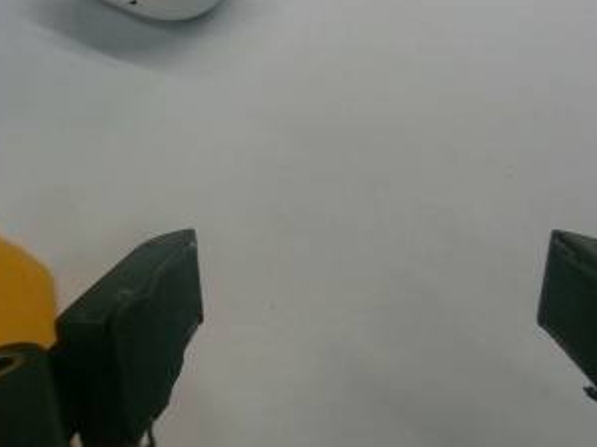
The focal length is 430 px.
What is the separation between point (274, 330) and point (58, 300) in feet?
0.299

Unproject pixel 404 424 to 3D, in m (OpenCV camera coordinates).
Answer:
(0.037, 0.071, 0.149)

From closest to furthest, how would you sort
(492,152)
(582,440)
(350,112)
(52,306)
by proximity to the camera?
1. (582,440)
2. (52,306)
3. (492,152)
4. (350,112)

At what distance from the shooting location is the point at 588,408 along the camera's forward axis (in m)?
0.144

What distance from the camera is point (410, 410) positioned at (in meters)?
0.151

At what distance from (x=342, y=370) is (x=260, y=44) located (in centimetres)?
19.1

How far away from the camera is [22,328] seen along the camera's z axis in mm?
151

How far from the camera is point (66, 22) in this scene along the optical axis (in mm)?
285

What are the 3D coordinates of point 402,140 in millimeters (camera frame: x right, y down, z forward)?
(52, -41, 212)

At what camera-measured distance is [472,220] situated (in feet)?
0.610

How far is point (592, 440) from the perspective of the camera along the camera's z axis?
13.9cm

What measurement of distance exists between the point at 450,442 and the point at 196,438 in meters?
0.089

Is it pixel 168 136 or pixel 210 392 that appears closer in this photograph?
pixel 210 392

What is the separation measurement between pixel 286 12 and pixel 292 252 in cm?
16.7

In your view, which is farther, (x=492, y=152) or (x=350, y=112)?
(x=350, y=112)

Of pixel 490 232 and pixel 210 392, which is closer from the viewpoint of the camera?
pixel 210 392

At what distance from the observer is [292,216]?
196mm

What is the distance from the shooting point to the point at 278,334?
0.556 feet

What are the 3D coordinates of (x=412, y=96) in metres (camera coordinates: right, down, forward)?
(0.061, -0.067, 0.227)

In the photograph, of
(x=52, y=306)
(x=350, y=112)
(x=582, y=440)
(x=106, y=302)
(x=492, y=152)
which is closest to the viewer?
(x=106, y=302)

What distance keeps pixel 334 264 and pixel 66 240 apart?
120 millimetres

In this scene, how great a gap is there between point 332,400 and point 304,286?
46 millimetres

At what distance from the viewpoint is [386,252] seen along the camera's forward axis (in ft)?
0.598
